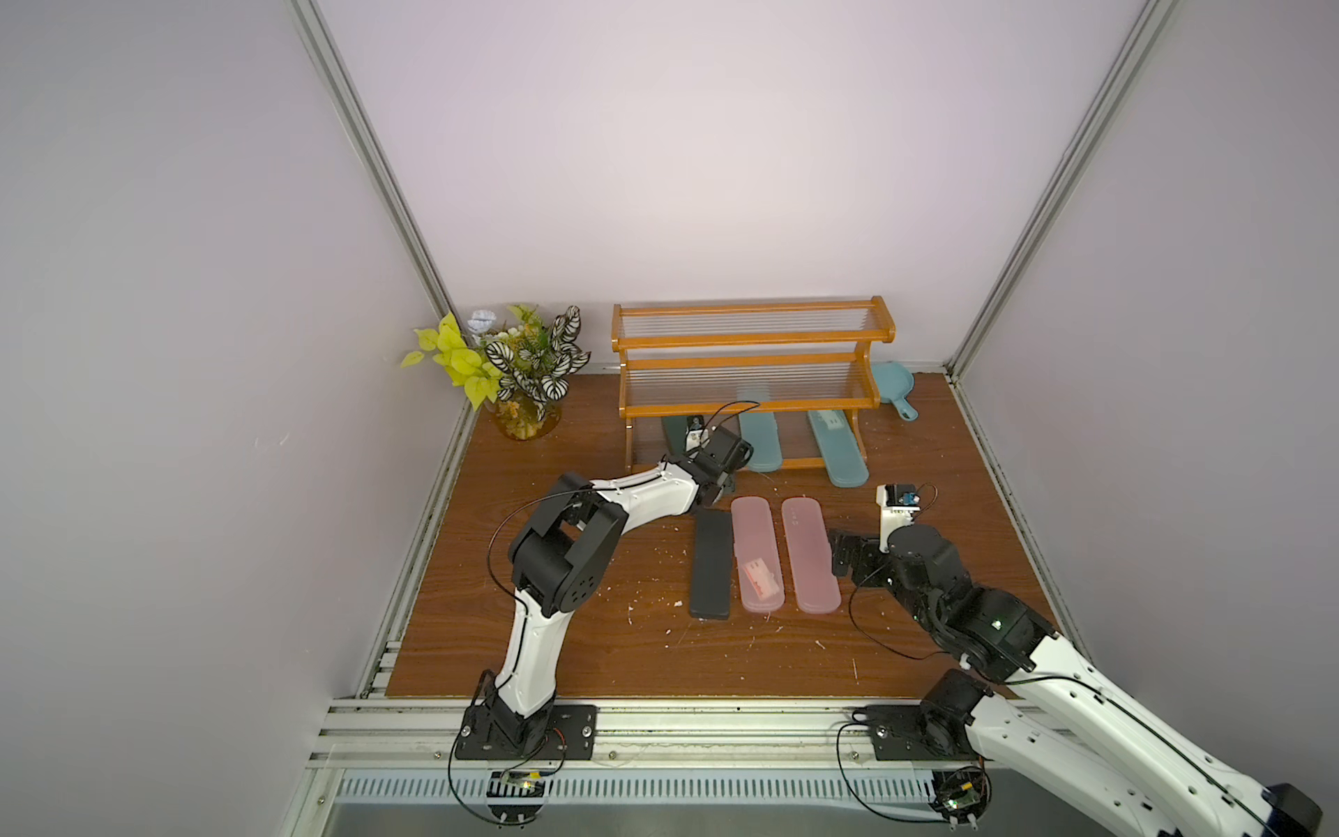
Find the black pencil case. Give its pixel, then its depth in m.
(712, 541), 0.924 m
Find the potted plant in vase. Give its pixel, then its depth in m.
(520, 361), 0.904 m
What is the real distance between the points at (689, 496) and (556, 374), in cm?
38.3
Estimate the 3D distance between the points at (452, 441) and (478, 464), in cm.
12.4
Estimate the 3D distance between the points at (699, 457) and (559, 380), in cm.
30.6
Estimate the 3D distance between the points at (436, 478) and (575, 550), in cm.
71.6
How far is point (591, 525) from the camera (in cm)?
53.6
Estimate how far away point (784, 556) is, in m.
0.92
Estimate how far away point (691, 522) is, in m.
0.98
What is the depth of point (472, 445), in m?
1.11
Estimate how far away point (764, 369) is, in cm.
102.7
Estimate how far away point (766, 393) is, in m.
1.12
